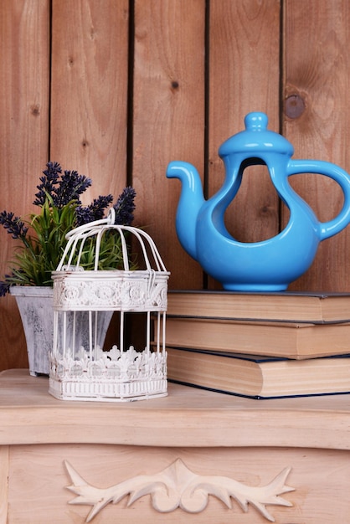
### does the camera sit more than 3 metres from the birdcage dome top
Nope.

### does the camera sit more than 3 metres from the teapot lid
Nope.

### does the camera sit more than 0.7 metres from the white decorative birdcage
Yep.

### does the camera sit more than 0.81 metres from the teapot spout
Yep.

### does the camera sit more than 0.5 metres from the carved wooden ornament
Yep.

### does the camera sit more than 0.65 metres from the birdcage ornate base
Yep.

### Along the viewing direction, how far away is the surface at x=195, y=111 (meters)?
Roughly 1.46 metres.

